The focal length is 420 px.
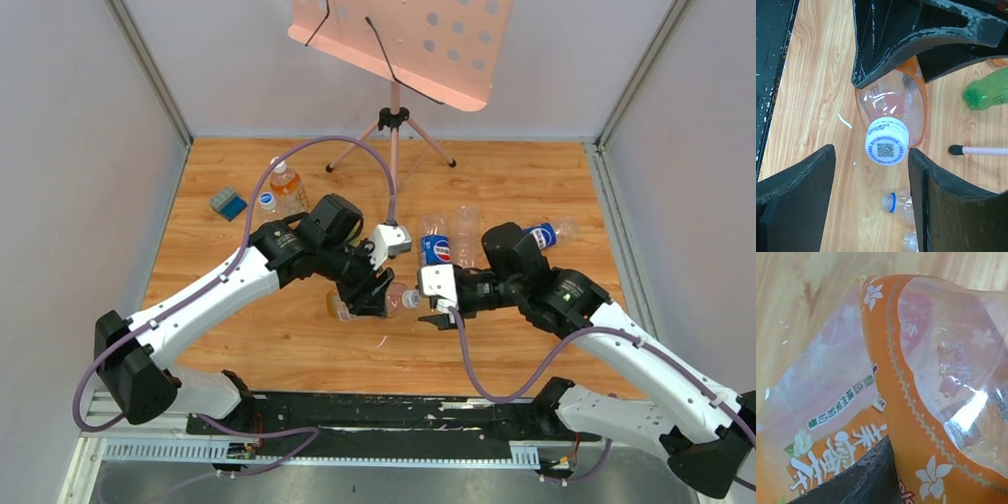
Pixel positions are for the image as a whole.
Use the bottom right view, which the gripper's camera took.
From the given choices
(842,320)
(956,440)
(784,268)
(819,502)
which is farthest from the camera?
(784,268)

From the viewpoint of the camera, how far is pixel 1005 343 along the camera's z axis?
0.373 ft

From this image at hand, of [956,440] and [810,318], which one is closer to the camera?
[956,440]

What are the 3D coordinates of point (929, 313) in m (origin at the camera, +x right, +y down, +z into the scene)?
(0.015, -0.020, 0.130)

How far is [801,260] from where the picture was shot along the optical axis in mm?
316

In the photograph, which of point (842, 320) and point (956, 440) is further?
point (842, 320)

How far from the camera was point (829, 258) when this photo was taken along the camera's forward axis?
0.316 metres

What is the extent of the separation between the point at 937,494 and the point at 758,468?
10.8 cm

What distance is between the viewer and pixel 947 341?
12.2cm

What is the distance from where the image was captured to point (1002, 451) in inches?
4.38

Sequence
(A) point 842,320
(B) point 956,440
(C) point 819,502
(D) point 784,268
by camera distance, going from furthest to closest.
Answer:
(D) point 784,268, (A) point 842,320, (B) point 956,440, (C) point 819,502

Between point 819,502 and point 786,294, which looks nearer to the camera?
point 819,502

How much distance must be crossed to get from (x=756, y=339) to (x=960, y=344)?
8.90 inches

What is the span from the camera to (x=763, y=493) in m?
0.195

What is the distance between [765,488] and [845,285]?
17.0cm

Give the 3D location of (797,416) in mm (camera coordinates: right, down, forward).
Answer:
(-33, 16, 184)

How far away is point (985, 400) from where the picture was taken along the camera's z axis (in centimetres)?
11.3

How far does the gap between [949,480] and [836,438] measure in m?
0.061

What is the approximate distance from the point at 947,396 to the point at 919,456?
0.018 metres

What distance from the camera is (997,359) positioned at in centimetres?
11.5

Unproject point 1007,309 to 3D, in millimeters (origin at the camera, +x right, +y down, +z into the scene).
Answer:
(35, -19, 114)

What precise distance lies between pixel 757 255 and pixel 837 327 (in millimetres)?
164

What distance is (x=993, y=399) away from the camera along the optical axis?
113 millimetres
